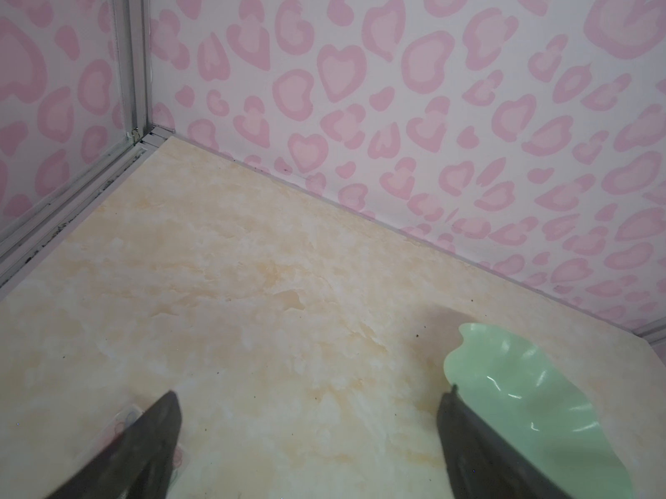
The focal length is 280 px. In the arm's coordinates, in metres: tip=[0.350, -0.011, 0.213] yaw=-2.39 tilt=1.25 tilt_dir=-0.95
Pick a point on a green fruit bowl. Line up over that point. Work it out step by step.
Green fruit bowl: pixel (515, 389)
Going straight down, the gripper lands at: (216, 483)
Gap right in the picture ≈ 0.379 m
Gap up in the picture ≈ 0.103 m
Picture right, in the arm's axes = (cos(yaw), sin(yaw)) = (cos(-2.39), sin(-2.39)) = (-0.731, -0.683)
Picture up, in the arm's axes = (-sin(yaw), cos(yaw)) = (0.683, -0.731)
Move = gap right × picture right + gap up × picture up = 0.379 × (-0.731, -0.683) + 0.103 × (0.683, -0.731) = (-0.207, -0.334) m
New position = tip + move = (0.350, -0.011) + (-0.207, -0.334) = (0.143, -0.345) m
Length of the move = √((-0.207)² + (-0.334)²) = 0.393 m
Lined up before moving (within 0.02 m)? 0.393 ≥ 0.02, so no
